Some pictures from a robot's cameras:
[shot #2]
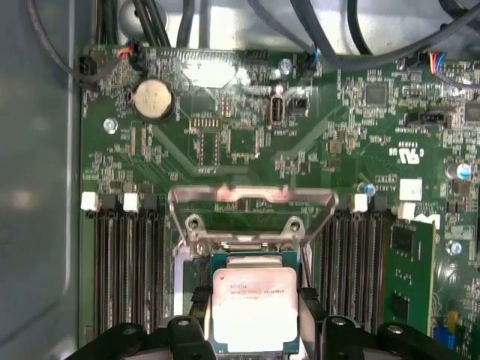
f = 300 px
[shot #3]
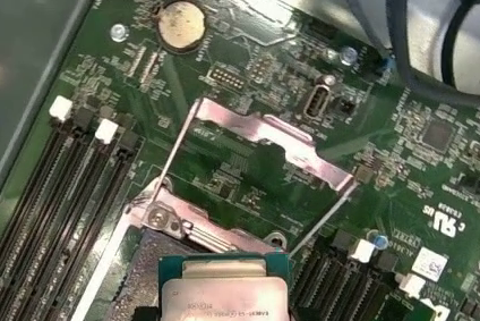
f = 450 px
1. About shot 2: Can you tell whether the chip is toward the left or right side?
Right
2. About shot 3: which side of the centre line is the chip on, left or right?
Right
